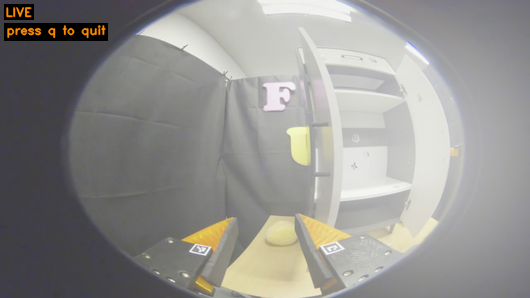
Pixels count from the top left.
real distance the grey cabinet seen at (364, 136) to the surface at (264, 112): 30 inches.
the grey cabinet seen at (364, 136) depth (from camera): 24 inches.
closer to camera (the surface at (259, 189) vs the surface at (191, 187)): The surface at (191, 187).
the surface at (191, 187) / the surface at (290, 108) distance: 38 inches.
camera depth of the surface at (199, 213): 27 inches.
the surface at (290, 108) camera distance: 39 inches.
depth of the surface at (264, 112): 40 inches.
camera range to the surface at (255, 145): 40 inches.
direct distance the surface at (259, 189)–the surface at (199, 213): 19 inches.
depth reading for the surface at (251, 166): 39 inches.
